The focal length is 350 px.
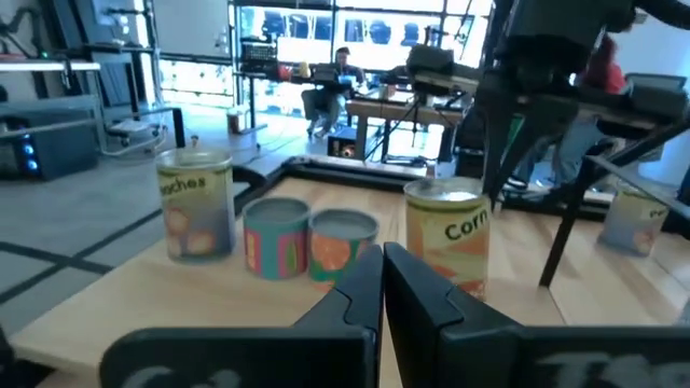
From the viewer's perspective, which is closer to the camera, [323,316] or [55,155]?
[323,316]

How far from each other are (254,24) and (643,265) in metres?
4.162

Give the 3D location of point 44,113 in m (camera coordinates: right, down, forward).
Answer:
(-2.216, -0.612, 2.520)

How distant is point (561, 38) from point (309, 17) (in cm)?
404.0

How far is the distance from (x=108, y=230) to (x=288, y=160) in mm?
1781

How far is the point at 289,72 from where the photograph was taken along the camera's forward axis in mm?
3750

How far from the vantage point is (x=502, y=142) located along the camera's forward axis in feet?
0.827

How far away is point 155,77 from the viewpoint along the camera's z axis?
3.838 meters

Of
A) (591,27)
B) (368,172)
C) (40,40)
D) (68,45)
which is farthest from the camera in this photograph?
(68,45)

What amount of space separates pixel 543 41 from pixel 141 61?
4.414 meters

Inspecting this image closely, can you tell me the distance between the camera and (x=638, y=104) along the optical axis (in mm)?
221

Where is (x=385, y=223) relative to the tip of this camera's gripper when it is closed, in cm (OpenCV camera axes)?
(4.8, 2.2, 44.3)

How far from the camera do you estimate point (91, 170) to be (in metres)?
2.842

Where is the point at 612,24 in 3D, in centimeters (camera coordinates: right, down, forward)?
(15.0, -9.9, 19.6)

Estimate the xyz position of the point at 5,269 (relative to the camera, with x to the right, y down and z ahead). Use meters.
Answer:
(-1.572, 0.333, 1.589)

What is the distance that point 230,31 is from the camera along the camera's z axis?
12.735ft

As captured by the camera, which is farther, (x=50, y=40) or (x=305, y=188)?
(x=50, y=40)

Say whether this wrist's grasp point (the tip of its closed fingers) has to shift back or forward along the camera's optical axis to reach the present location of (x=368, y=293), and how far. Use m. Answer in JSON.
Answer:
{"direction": "back", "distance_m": 0.038}

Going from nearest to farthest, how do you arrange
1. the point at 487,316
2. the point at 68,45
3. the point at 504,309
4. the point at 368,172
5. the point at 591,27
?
the point at 487,316, the point at 591,27, the point at 504,309, the point at 368,172, the point at 68,45

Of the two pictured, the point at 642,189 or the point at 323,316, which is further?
the point at 642,189

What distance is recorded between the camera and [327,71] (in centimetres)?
370.5

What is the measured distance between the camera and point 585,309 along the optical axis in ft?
1.271

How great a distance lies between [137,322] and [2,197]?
2.895 metres

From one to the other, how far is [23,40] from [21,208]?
1731mm

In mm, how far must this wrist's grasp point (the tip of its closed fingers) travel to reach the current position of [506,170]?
185

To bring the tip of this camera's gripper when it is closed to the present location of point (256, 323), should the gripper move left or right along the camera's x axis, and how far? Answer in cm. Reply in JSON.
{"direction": "left", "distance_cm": 8.2}

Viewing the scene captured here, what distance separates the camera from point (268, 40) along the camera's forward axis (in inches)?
145.77
